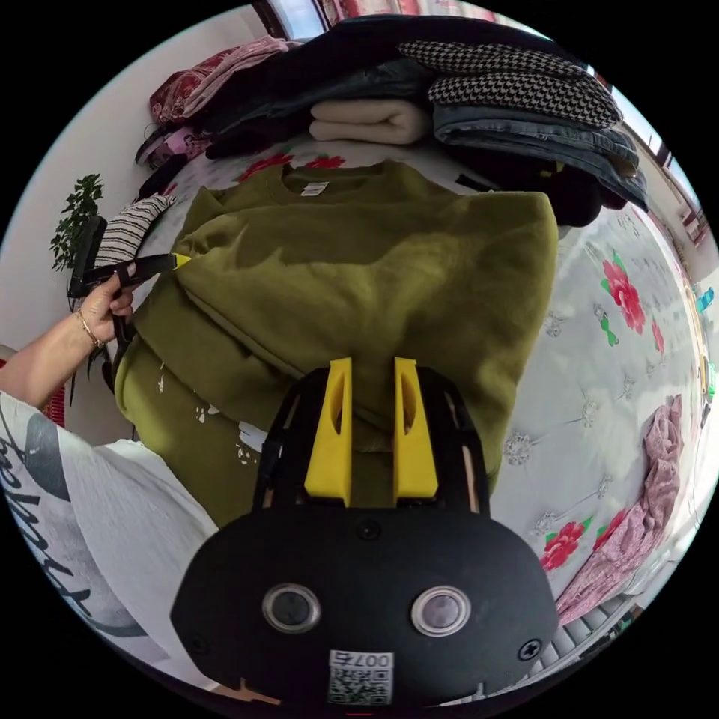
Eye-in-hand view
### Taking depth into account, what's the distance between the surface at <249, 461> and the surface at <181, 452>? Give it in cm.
10.7 centimetres

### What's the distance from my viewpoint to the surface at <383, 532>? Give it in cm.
4.3 centimetres

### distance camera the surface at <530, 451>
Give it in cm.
14.4 centimetres

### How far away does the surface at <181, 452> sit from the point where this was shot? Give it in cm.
18.1 centimetres

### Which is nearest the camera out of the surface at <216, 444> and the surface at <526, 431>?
the surface at <526, 431>

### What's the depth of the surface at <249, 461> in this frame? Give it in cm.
17.0 centimetres

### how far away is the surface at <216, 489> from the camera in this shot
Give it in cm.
16.9 centimetres

